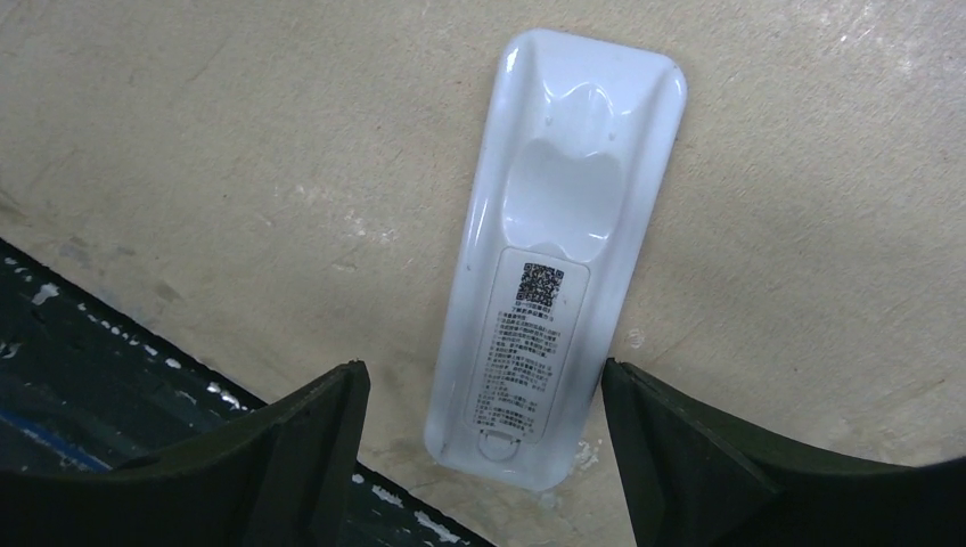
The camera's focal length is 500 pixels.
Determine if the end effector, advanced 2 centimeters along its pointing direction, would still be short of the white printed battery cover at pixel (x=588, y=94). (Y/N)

Y.

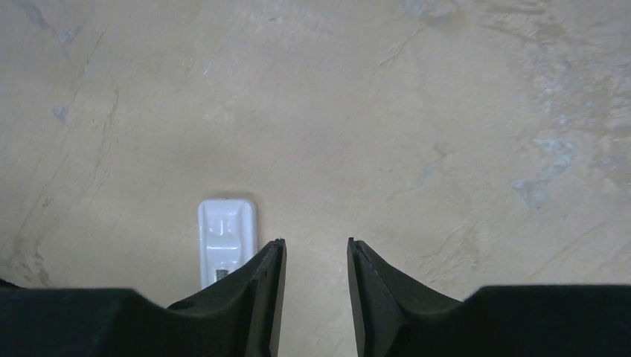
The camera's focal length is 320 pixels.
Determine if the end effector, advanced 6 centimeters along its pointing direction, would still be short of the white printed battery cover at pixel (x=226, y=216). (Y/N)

Y.

